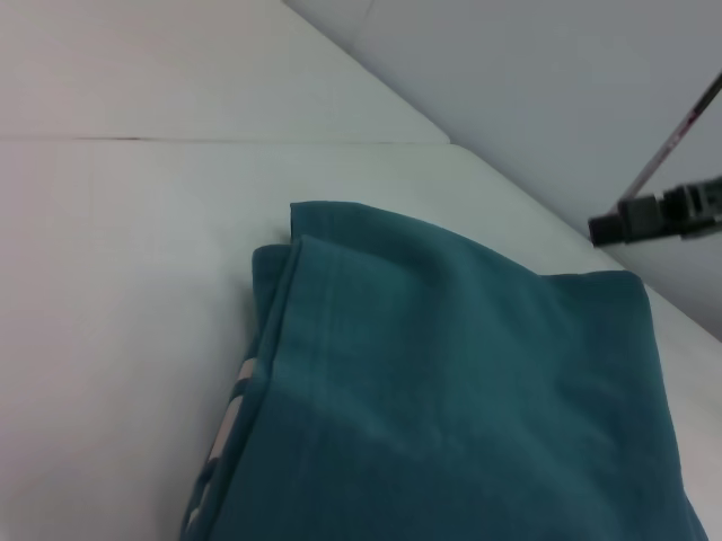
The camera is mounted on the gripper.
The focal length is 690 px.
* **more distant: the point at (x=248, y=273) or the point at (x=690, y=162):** point at (x=690, y=162)
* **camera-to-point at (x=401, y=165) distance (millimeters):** 638
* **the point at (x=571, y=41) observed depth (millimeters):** 732
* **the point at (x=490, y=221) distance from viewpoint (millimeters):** 637
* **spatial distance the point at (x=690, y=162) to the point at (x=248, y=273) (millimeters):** 526
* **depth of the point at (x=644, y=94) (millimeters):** 703
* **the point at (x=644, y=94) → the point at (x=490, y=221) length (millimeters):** 225
